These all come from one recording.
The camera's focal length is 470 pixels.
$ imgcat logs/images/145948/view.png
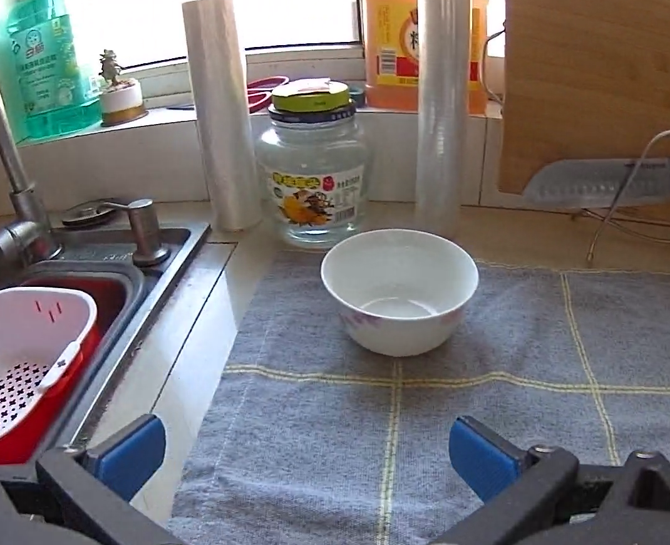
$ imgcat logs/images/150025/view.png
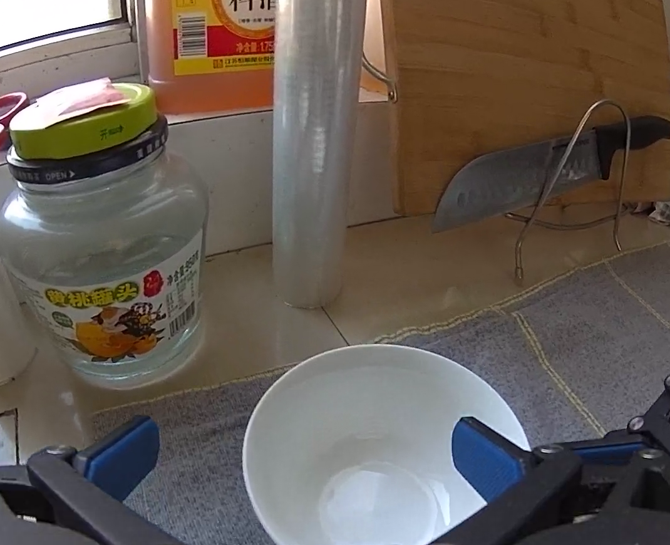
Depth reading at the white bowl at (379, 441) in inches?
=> 8.2
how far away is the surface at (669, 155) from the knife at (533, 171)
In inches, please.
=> 9.1
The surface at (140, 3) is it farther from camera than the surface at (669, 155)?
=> no
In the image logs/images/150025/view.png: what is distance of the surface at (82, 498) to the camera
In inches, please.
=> 2.7
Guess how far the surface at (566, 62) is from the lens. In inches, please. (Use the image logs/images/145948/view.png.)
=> 15.3
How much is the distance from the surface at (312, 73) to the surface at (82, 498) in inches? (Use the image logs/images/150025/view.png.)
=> 8.3
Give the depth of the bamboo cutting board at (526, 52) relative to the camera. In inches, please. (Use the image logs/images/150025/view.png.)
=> 12.1
